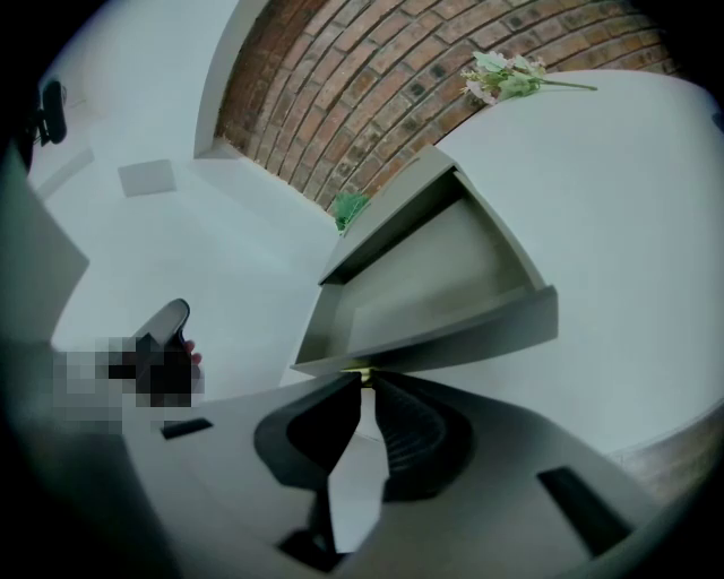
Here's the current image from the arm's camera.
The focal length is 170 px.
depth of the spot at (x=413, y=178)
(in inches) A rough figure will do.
7 inches
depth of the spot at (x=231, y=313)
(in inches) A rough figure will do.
18 inches
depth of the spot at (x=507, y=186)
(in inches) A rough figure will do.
5 inches
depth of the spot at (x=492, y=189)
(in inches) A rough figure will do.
5 inches
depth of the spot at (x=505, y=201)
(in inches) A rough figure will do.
5 inches
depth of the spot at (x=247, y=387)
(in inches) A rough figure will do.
16 inches
